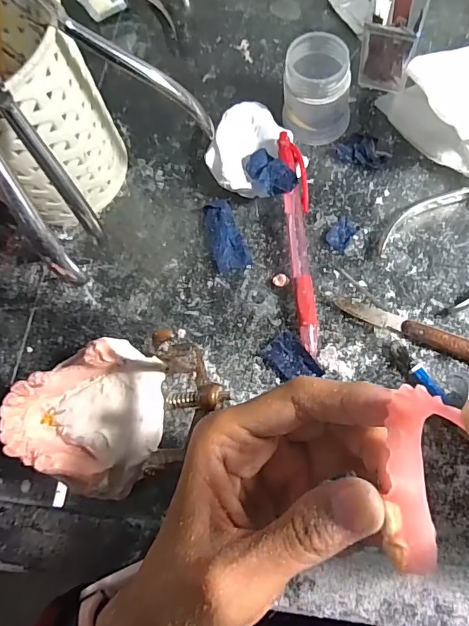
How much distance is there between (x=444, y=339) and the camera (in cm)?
24.0

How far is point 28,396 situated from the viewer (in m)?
0.249

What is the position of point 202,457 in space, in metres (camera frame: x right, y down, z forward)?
(-0.010, 0.051, 0.166)

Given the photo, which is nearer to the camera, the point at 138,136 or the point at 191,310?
the point at 191,310

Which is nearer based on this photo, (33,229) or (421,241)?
(33,229)

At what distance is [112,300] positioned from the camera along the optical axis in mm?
287

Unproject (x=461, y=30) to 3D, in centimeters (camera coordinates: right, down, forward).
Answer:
(16.4, -20.3, 30.6)

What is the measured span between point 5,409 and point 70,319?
0.212 ft

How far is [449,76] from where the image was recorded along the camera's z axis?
9.03 inches

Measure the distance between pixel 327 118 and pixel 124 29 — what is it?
185 millimetres

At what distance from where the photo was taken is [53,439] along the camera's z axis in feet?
0.832

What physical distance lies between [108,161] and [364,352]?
0.190m

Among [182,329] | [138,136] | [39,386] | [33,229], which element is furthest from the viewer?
[138,136]

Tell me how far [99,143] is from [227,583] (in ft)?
0.767

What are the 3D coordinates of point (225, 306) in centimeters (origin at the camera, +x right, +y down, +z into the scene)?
(-0.3, -0.4, 27.5)

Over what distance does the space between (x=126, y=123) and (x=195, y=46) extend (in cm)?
7.9

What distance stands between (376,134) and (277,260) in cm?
11.1

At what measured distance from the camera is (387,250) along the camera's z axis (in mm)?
268

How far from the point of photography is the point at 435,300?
25.5 centimetres

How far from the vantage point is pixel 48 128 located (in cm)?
23.3

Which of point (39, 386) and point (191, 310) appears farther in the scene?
point (191, 310)

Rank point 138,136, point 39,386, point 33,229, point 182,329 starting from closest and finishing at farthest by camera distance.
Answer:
1. point 33,229
2. point 39,386
3. point 182,329
4. point 138,136

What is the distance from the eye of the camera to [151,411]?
0.255m
